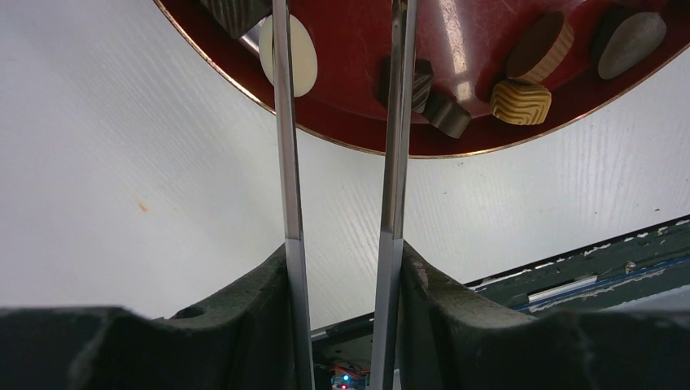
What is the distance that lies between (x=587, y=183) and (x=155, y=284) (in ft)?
1.175

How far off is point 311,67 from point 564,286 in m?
0.340

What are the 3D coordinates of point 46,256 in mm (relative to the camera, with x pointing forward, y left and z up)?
(260, 227, -45)

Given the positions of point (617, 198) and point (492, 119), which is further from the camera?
point (617, 198)

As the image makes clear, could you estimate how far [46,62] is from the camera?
0.584 feet

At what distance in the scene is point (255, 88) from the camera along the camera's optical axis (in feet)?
0.565

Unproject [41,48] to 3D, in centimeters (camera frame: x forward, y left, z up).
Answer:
(17.4, 15.4, 7.4)

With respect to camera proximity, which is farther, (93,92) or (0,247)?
(0,247)

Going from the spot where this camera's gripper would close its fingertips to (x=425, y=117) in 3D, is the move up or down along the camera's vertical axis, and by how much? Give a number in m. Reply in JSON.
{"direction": "up", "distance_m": 0.064}

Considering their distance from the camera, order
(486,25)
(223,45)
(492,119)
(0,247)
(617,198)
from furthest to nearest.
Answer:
(617,198)
(0,247)
(492,119)
(486,25)
(223,45)

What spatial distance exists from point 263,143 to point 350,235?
0.103 meters

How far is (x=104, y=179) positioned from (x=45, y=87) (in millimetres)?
61

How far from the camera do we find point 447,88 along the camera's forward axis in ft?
0.675

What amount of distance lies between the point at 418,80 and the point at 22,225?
279mm

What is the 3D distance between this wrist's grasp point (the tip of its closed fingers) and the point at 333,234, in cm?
12.9

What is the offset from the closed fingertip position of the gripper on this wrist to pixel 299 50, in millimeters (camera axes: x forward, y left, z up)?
(19, 22, 89)

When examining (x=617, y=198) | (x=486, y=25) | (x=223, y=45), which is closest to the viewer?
(x=223, y=45)

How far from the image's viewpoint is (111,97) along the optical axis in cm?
19.2

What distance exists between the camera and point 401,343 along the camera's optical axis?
109 millimetres

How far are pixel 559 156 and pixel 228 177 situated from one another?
0.233 m

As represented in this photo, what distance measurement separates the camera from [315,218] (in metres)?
0.264

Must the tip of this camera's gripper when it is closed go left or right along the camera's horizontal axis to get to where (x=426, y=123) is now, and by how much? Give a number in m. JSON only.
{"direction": "right", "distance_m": 0.049}

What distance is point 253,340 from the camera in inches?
2.60

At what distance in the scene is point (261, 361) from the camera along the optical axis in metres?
0.073

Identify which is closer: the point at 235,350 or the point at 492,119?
the point at 235,350

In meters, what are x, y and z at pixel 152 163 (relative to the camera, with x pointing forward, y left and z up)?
(0.221, 0.125, 0.021)

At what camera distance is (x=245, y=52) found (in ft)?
0.565
